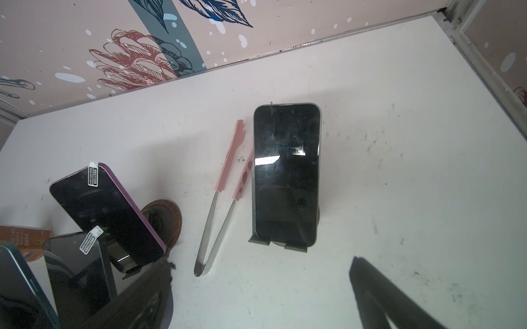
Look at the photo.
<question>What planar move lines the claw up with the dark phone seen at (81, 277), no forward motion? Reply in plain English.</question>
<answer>About 188 mm left and 100 mm down.</answer>
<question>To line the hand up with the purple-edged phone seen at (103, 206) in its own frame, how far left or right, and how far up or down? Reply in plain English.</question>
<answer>It's 197 mm left and 63 mm down in the gripper's frame.</answer>
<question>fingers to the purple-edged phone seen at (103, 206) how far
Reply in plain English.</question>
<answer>About 241 mm.</answer>
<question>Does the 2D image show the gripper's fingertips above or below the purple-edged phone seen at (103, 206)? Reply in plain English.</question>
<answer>In the 2D image, the gripper's fingertips are below the purple-edged phone seen at (103, 206).</answer>
